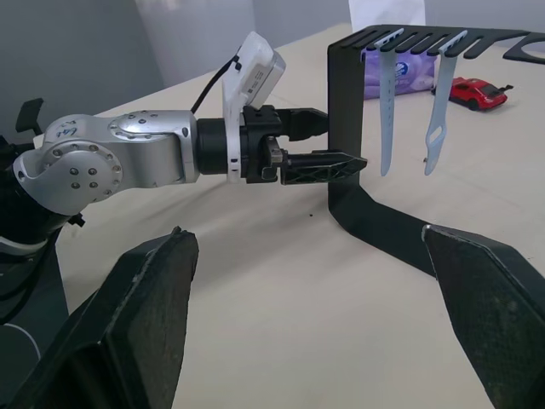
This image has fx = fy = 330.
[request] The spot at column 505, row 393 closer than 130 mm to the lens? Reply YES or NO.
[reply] YES
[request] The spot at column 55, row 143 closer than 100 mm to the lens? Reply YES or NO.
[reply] NO
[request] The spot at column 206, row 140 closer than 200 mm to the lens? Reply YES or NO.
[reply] NO
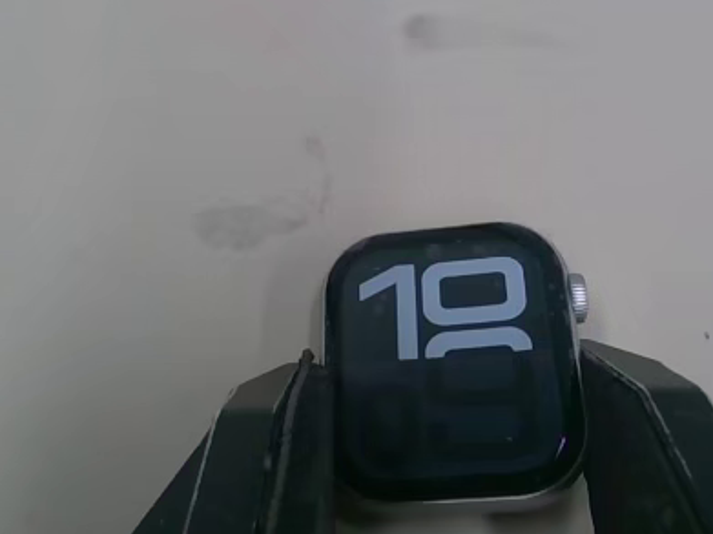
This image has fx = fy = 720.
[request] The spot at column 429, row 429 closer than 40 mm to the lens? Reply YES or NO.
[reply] NO
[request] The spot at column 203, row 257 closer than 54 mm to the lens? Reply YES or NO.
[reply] NO
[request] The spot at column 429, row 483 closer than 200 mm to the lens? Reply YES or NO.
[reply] YES
